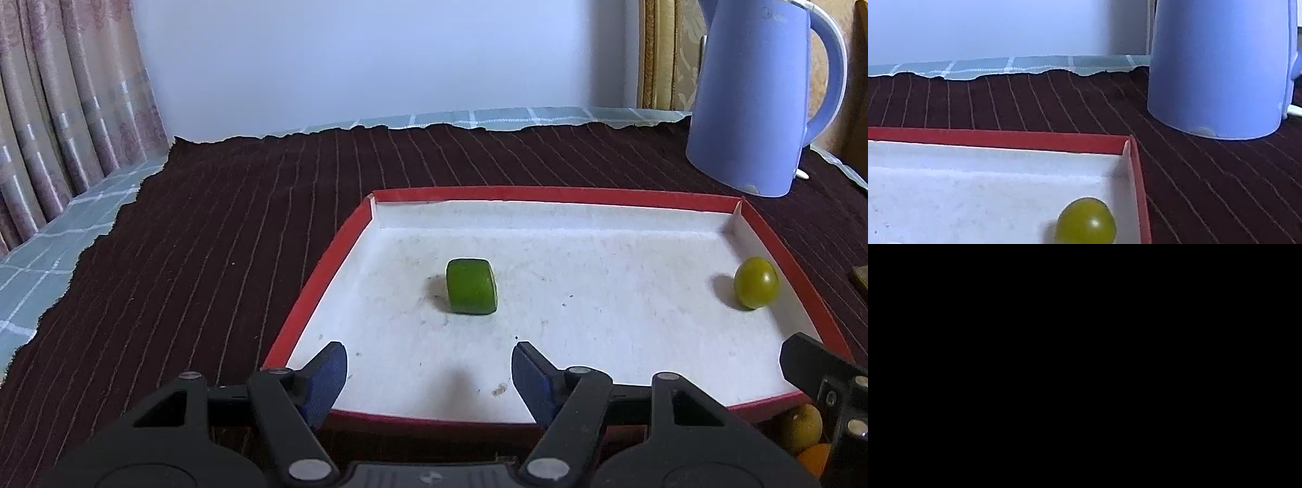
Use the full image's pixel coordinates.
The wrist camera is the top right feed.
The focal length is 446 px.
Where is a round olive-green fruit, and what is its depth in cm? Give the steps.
Pixel: (1085, 227)
Endpoints: (1054, 227), (1116, 227)
Apparent size = 1116 - 1054 = 62 px
True size ≈ 3.5 cm
Depth = focal length × true size / apparent size = 446 × 3.5 / 62 = 25.2 cm
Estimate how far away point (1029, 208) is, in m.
0.30
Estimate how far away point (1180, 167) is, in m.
0.36
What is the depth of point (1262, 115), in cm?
40.4
